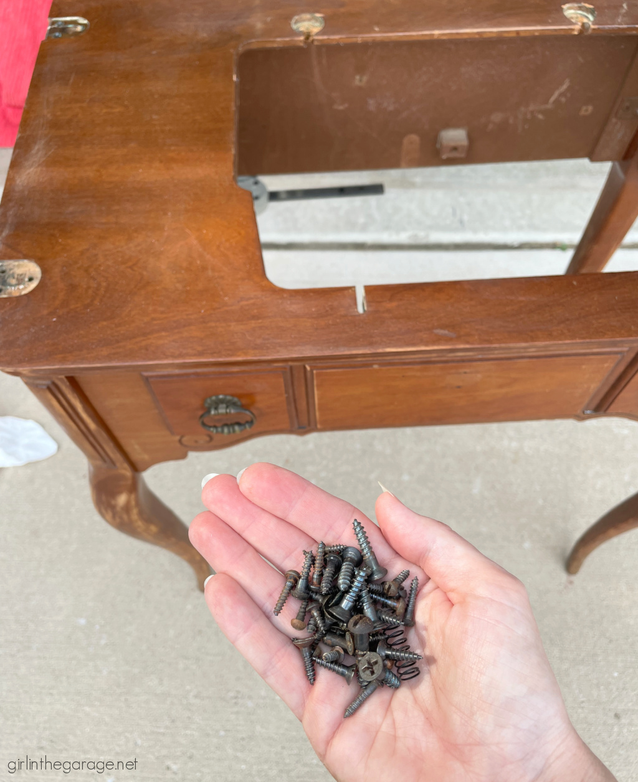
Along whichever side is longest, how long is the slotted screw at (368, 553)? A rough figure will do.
3 centimetres
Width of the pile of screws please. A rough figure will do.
6 centimetres
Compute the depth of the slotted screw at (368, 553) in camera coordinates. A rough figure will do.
38 centimetres
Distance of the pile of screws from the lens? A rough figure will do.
37 centimetres
